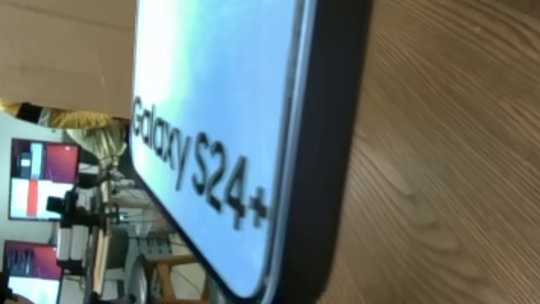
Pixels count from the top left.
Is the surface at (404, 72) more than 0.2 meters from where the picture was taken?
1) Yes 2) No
1
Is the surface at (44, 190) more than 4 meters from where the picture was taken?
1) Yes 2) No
2
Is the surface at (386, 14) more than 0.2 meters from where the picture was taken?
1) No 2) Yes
2
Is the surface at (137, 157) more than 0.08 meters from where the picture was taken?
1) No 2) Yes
2
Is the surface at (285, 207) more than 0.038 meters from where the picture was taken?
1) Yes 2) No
1
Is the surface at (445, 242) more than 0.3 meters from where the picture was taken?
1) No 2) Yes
2
